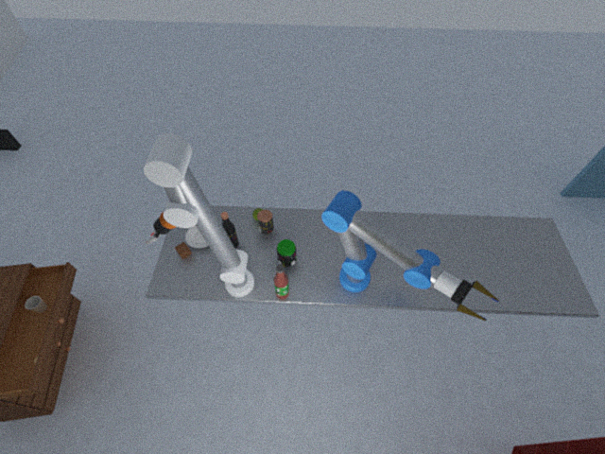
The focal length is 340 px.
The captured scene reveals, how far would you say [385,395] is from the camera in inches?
82.43

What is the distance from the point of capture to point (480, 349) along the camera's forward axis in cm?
226.1

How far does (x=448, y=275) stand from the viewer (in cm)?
123.7

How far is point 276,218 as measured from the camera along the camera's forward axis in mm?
1728

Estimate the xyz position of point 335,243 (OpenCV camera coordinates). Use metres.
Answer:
(0.159, 0.081, 1.640)

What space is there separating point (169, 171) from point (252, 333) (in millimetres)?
1690

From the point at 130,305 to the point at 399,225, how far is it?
6.415 ft

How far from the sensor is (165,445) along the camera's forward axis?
1.938m

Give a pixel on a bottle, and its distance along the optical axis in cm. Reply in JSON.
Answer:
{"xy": [230, 229], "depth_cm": 150.2}

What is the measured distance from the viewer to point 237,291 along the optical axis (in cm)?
145.2

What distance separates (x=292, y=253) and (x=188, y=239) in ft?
1.738

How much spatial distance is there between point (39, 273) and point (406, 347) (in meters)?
2.373

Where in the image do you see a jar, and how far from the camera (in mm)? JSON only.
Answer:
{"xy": [286, 253], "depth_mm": 1480}

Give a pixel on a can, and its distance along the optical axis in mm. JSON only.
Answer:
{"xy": [266, 221], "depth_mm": 1582}

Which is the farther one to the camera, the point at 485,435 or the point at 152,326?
the point at 152,326

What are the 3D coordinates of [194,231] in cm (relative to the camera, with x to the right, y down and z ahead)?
(-53.5, 2.1, 166.7)

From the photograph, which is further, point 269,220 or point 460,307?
point 269,220

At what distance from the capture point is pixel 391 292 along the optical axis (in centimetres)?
149.2

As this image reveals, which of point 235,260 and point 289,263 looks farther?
point 289,263

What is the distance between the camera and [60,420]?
2007 millimetres
